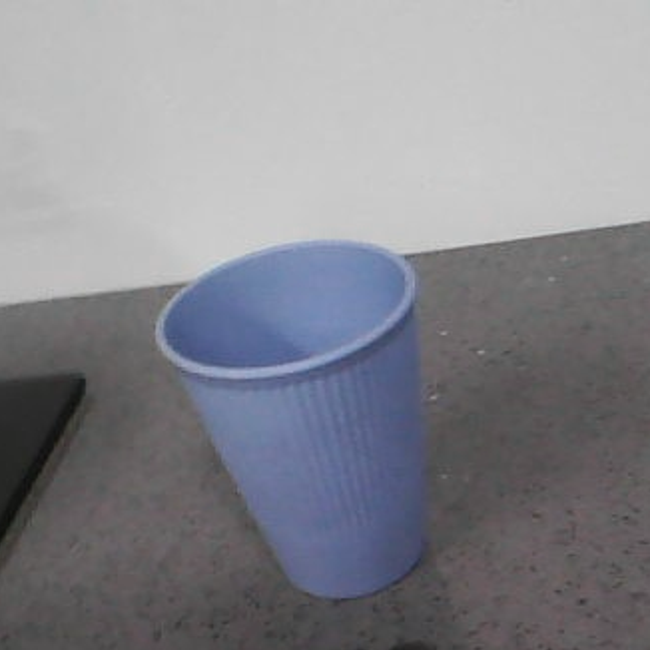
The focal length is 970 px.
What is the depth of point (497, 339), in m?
0.47
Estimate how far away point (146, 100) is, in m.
0.52
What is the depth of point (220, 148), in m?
0.53
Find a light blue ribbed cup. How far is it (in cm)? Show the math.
Position in the image: (290, 343)
Edges: (283, 245), (301, 589)
Size in pixels = sqrt((301 - 283)^2 + (589 - 245)^2) = 344 px
Real size: about 12.1 cm
Distance = focal length * real size / size in pixels = 970 * 12.1 / 344 = 34.1 cm
